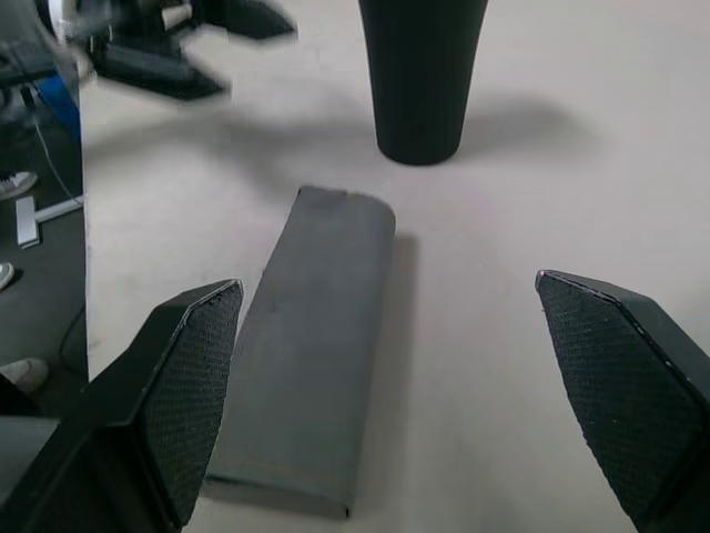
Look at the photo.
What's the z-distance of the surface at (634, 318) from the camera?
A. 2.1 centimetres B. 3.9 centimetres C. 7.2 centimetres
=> C.
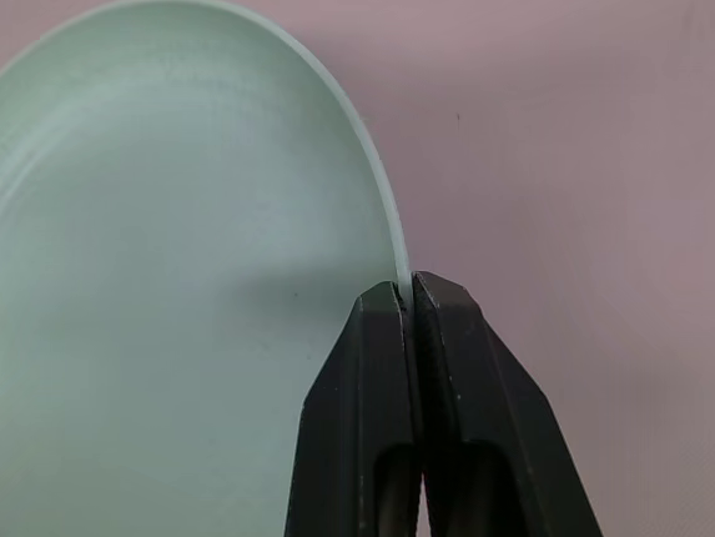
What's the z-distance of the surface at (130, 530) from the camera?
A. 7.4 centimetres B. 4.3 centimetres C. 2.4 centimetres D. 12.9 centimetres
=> D.
